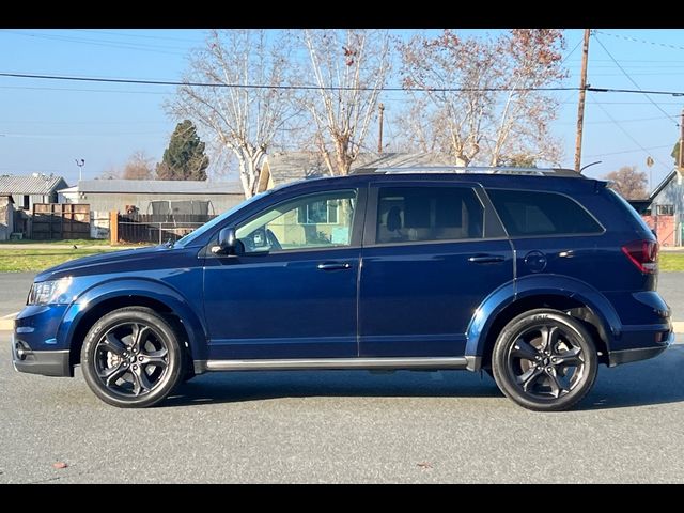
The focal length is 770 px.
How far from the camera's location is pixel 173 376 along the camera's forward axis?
6078 millimetres

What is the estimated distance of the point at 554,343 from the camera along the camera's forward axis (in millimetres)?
6160

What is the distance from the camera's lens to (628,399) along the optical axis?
6555 mm

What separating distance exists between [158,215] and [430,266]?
40.1 metres

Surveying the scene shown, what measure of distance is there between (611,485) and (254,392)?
3.31 metres

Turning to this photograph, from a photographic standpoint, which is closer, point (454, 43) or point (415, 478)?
point (415, 478)

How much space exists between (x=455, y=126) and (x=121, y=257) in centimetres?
2878

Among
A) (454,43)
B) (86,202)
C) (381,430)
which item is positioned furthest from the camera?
(86,202)

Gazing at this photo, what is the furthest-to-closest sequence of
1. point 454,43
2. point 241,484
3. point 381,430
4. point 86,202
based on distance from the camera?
point 86,202 → point 454,43 → point 381,430 → point 241,484

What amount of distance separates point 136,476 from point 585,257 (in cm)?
374

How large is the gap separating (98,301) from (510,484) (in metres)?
3.44

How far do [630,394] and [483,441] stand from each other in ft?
6.85

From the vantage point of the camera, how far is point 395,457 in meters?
4.94

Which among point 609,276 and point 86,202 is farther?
point 86,202

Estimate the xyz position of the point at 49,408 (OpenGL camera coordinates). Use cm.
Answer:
(-235, -123, -618)

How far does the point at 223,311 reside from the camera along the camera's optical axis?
6035 millimetres

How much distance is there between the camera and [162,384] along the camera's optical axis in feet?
20.0

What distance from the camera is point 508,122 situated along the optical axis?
3278 cm

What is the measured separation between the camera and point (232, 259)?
240 inches

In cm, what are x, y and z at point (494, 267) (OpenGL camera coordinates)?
(121, -9, -608)

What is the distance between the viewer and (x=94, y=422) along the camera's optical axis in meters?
5.78

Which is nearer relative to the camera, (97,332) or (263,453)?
(263,453)

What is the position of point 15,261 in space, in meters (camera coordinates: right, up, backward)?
(-10.11, -0.15, -23.75)
